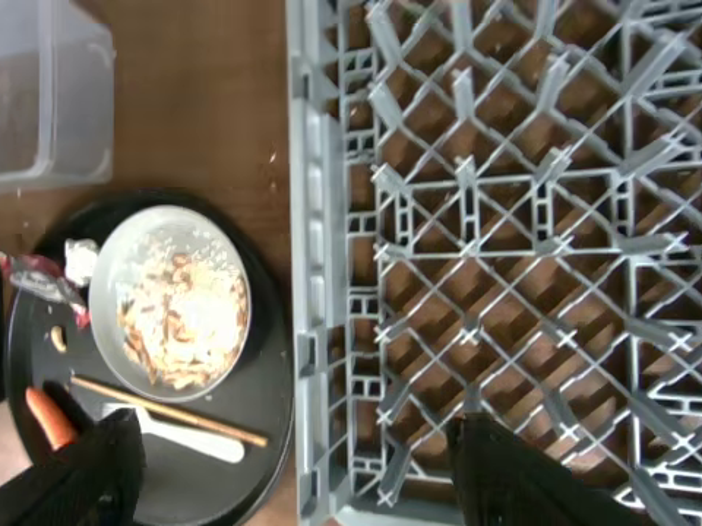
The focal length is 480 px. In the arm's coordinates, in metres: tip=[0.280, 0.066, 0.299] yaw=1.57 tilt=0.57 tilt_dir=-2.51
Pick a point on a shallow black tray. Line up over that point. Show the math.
Shallow black tray: pixel (201, 490)
Spot straight below the gripper: (435, 315)
Error right in the image ~ -0.221 m
Error up in the image ~ -0.179 m
Image right, in the arm's axes = (cos(yaw), sin(yaw)) = (cos(1.57), sin(1.57)) = (0.001, 1.000)
Image up, in the arm's axes = (-sin(yaw), cos(yaw)) = (-1.000, 0.001)
Move = error right * image right + error up * image up = -0.221 * (0.001, 1.000) + (-0.179) * (-1.000, 0.001) = (0.179, -0.221) m
New position = tip + move = (0.280, 0.066) + (0.179, -0.221) = (0.459, -0.155) m
Length of the move = sqrt(0.179**2 + (-0.221)**2) = 0.284 m
Already lined up (within 0.02 m)? 0.284 >= 0.02, so no
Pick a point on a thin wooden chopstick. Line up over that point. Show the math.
Thin wooden chopstick: pixel (180, 415)
Spot straight below the gripper: (435, 315)
Error right in the image ~ -0.242 m
Error up in the image ~ -0.107 m
Image right, in the arm's axes = (cos(yaw), sin(yaw)) = (cos(1.57), sin(1.57)) = (0.001, 1.000)
Image up, in the arm's axes = (-sin(yaw), cos(yaw)) = (-1.000, 0.001)
Move = error right * image right + error up * image up = -0.242 * (0.001, 1.000) + (-0.107) * (-1.000, 0.001) = (0.107, -0.242) m
New position = tip + move = (0.280, 0.066) + (0.107, -0.242) = (0.387, -0.176) m
Length of the move = sqrt(0.107**2 + (-0.242)**2) = 0.265 m
Already lined up (within 0.02 m)? 0.265 >= 0.02, so no
